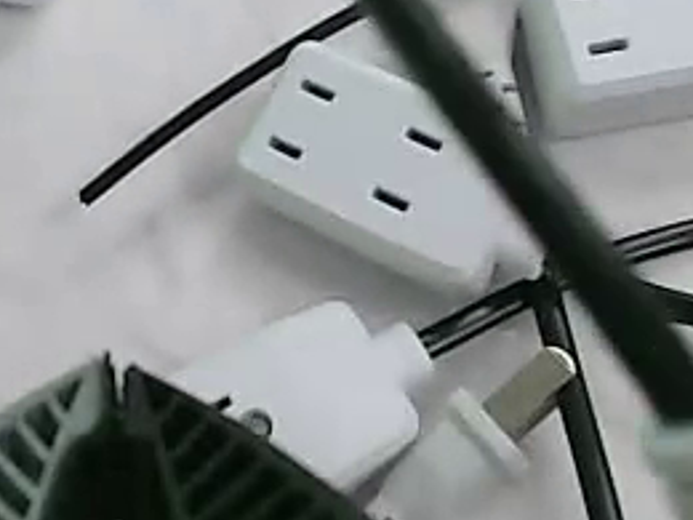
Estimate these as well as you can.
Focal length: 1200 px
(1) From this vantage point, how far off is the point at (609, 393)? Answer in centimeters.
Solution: roughly 22.0 cm
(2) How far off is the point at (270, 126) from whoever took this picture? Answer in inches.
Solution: roughly 8.6 in
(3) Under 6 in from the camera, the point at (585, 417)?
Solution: no
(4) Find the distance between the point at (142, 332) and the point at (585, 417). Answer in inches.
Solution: roughly 3.2 in
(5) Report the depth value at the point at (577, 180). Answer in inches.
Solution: roughly 9.3 in
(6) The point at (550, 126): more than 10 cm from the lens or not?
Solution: yes
